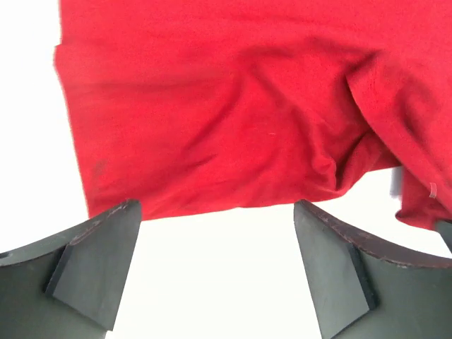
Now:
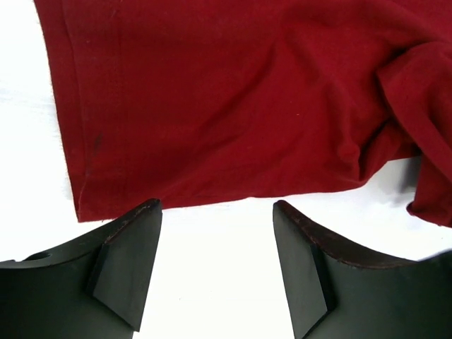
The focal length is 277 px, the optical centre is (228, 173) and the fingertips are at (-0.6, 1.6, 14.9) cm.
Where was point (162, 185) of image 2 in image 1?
[154, 198]
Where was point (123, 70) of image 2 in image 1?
[116, 110]
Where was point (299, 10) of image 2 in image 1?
[256, 48]
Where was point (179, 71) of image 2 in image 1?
[160, 107]
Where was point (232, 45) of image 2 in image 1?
[200, 83]
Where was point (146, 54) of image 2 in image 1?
[132, 97]
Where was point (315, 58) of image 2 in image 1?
[278, 85]
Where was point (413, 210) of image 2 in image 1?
[401, 216]
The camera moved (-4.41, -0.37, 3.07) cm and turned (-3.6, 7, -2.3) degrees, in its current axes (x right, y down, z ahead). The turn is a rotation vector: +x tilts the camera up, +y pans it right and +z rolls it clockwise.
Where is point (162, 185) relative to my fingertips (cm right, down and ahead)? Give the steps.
Same point in image 1: (154, 198)
Lens distortion: small
Without the rotation = (154, 198) rotated by (3.6, -7, 2.3) degrees = (116, 177)
Shift in x = 116 - 162 = -46 px
Pixels from centre = 116 - 228 = -112 px
Depth = (focal length · move right - pixels from centre · move ahead) / shift = (277 · (-4.41) - (-112) · 3.07) / (-46) = (-1221.57 - (-343.84)) / (-46) = -877.73 / (-46) = 19.1 cm
Right of the camera = (x - centre x) · depth / focal length = (162 - 228) · 19.1 / 277 = -4.6 cm
Down from the camera = (y - centre y) · depth / focal length = (185 - 173) · 19.1 / 277 = 0.8 cm
Offset = (right, down, depth) - fingertips = (-4.6, 0.8, 19.1) - (-0.6, 1.6, 14.9) = (-4.0, -0.8, 4.2) cm
Between the fingers? no
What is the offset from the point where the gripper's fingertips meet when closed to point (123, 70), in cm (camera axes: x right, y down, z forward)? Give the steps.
Same point in image 1: (116, 110)
Lens distortion: small
Without the rotation = (116, 110) rotated by (3.6, -7, 2.3) degrees = (75, 81)
Shift in x = 75 - 123 = -48 px
Pixels from centre = 75 - 228 = -153 px
Depth = (focal length · move right - pixels from centre · move ahead) / shift = (277 · (-4.41) - (-153) · 3.07) / (-48) = (-1221.57 - (-469.71)) / (-48) = -751.86 / (-48) = 15.7 cm
Right of the camera = (x - centre x) · depth / focal length = (123 - 228) · 15.7 / 277 = -6.0 cm
Down from the camera = (y - centre y) · depth / focal length = (70 - 173) · 15.7 / 277 = -5.8 cm
Offset = (right, down, depth) - fingertips = (-6.0, -5.8, 15.7) - (-0.6, 1.6, 14.9) = (-5.4, -7.4, 0.8) cm
Between the fingers? no
